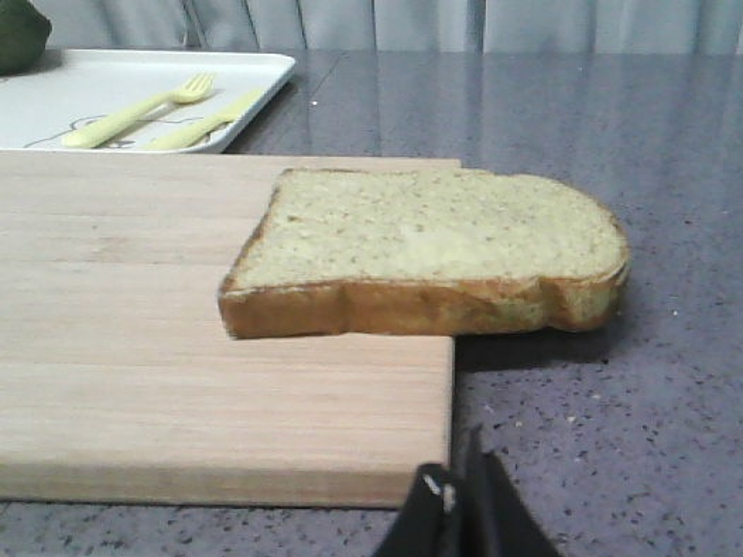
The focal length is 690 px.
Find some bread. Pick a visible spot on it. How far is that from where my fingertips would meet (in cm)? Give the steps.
Where the fingertips would meet: pixel (465, 514), depth ~ 11.7 cm
Bread: pixel (431, 248), depth ~ 25.4 cm
Ahead = object depth - fingertip depth = 25.4 - 11.7 = 13.7 cm
Right of the fingertips ~ -0.9 cm
Down from the fingertips ~ -5.9 cm
Distance = sqrt(ahead**2 + right**2 + down**2) = sqrt(13.7**2 + (-0.9)**2 + (-5.9)**2) = 14.9 cm
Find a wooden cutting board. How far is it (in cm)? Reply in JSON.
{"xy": [171, 355], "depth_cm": 22.4}
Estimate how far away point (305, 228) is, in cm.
26.8
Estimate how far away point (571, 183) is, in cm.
40.3
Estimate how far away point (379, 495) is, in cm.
18.7
